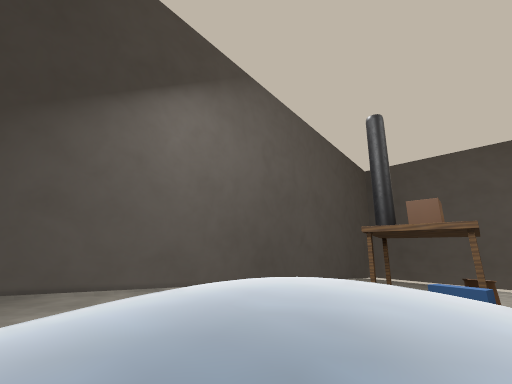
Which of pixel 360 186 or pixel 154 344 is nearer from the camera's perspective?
pixel 154 344

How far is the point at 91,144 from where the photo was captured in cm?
162.7

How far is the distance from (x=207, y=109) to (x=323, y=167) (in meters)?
2.624

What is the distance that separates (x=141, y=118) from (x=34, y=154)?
0.769 metres

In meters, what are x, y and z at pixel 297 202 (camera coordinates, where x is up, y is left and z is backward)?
(-0.162, -0.641, -3.446)

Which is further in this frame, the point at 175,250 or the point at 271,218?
the point at 271,218

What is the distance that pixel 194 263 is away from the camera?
205.6 cm

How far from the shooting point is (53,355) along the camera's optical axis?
0.098 metres

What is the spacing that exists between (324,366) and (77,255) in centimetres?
186.2

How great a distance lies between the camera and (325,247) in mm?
3845

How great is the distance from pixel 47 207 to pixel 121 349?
1.807m

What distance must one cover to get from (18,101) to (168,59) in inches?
49.87

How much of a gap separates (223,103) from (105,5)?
1277 mm

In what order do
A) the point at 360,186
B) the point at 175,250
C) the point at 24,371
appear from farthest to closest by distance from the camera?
the point at 360,186
the point at 175,250
the point at 24,371

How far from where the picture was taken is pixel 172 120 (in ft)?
6.988

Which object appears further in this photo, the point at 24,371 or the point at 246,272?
the point at 246,272

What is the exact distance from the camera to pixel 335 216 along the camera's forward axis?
4318mm

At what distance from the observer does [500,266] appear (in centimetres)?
395.5

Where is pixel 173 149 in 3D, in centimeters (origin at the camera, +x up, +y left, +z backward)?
(39.8, 77.2, -208.9)

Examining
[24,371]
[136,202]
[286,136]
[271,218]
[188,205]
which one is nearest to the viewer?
[24,371]

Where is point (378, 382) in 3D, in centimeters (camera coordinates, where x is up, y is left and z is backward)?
(-7.3, -4.7, -8.6)

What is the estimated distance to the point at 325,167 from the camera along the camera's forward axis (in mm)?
4350

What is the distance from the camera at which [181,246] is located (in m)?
1.992
